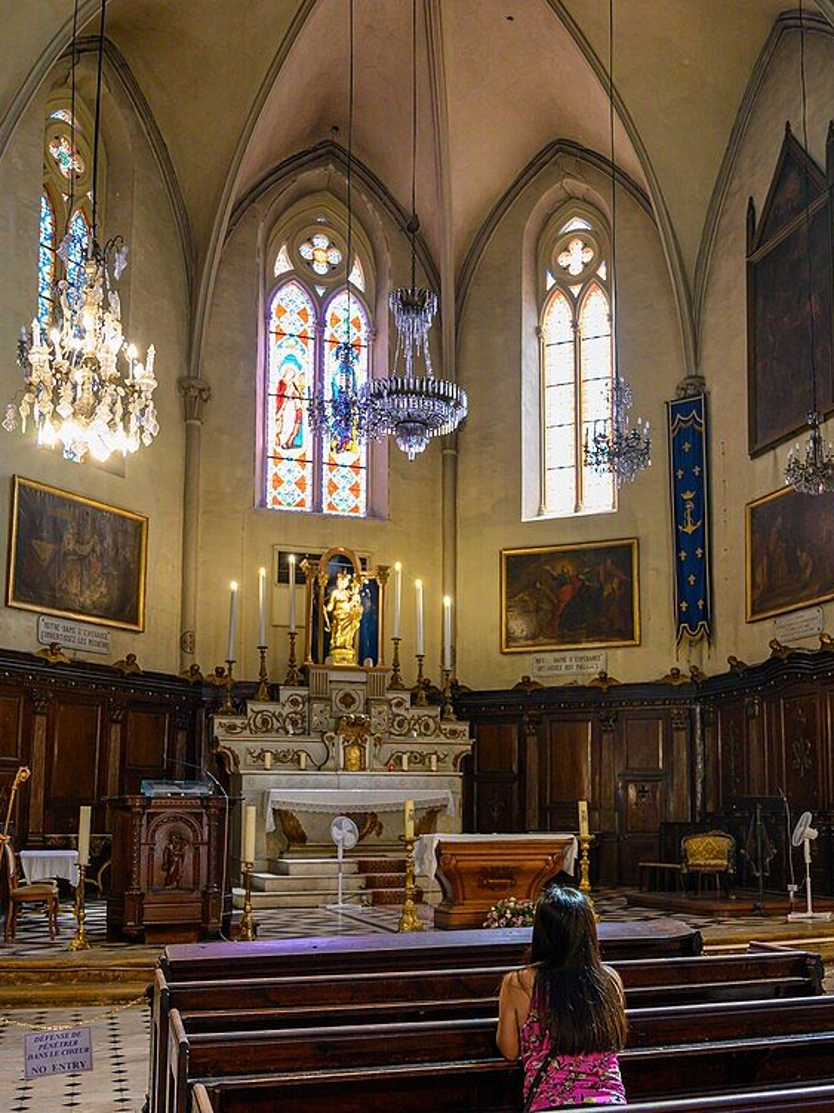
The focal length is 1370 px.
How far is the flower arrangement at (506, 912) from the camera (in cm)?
1050.8
